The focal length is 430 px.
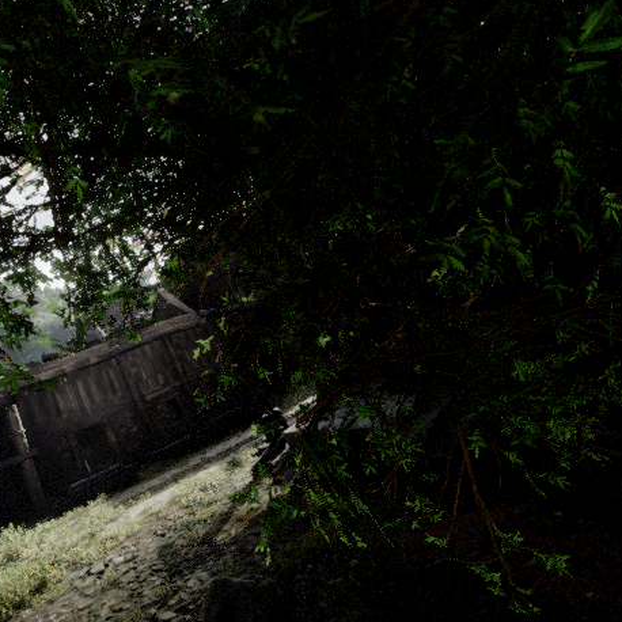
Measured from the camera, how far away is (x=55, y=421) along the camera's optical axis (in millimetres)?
17827

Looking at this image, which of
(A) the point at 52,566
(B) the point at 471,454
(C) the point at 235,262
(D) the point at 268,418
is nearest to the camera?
(B) the point at 471,454

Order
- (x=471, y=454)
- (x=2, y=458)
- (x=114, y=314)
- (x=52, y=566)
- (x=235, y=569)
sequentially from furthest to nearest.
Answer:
(x=114, y=314), (x=2, y=458), (x=52, y=566), (x=471, y=454), (x=235, y=569)

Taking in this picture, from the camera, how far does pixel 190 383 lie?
21.6 metres

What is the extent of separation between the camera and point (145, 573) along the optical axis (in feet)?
26.7

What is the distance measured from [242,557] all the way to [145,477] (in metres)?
9.01

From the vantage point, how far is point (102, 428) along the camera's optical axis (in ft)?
61.8

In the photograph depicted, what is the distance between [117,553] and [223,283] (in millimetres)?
17294

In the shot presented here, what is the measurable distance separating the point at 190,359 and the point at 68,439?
6531 millimetres

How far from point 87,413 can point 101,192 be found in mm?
20614

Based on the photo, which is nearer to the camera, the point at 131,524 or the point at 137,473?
the point at 131,524

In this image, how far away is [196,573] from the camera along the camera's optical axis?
7.57m

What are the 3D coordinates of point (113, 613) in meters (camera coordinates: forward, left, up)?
(7.09, 3.31, -5.01)

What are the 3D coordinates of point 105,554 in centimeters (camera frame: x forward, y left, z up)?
(964, 470, -553)

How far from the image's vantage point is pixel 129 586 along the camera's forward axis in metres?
7.85

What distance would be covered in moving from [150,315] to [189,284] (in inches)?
526

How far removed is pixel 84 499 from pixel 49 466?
3.87 metres

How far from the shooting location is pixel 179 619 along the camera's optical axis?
20.6ft

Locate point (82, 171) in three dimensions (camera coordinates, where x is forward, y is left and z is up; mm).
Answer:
(900, 503, 304)

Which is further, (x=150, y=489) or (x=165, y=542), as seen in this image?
(x=150, y=489)

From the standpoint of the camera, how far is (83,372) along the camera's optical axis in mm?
18970

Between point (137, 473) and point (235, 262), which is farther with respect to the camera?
point (235, 262)

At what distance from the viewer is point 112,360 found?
1978 cm
